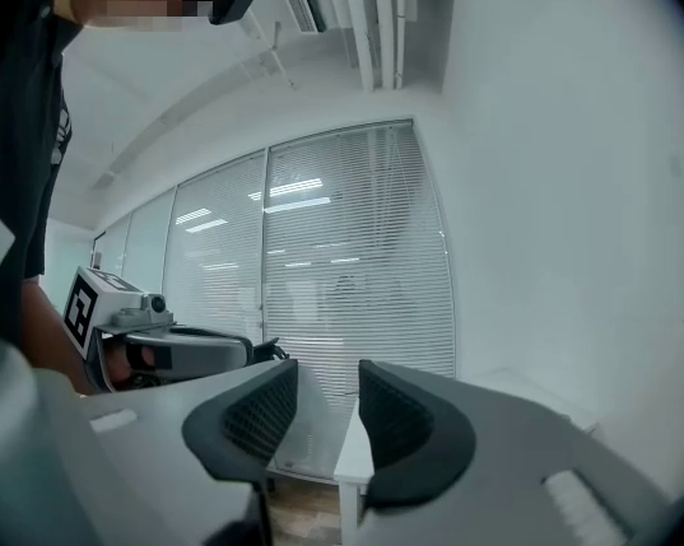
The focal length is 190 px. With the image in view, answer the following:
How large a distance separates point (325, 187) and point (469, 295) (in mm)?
1091

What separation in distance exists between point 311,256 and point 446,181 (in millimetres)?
957

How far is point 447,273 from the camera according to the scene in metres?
1.018

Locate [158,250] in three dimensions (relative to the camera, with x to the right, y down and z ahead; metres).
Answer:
(-1.855, -0.217, 1.465)

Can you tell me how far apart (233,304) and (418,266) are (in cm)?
121.5

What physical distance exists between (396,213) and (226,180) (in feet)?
4.684

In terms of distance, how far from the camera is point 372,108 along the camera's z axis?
1.212m

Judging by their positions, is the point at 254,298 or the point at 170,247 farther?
the point at 170,247

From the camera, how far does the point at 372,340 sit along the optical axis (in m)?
1.042

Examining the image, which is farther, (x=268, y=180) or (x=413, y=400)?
(x=268, y=180)

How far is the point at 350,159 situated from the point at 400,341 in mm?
1195

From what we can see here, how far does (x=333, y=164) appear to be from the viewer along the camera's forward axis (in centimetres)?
121.7

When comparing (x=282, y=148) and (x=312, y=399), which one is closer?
(x=312, y=399)

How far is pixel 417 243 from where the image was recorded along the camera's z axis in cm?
106.7

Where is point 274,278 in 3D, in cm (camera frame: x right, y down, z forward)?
(-43.2, 3.5, 118.6)

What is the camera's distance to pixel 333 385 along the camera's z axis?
3.422 feet

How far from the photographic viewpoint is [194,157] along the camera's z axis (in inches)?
59.78

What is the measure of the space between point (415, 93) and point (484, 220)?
1.182m

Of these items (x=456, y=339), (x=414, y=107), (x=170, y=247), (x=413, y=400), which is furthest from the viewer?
(x=170, y=247)

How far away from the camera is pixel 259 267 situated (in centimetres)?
120.3

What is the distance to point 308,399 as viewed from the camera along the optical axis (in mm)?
1054

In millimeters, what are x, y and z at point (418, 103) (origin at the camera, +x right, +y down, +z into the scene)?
(620, -1304, 1150)

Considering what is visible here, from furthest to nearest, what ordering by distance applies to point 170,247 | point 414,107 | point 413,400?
point 170,247
point 414,107
point 413,400
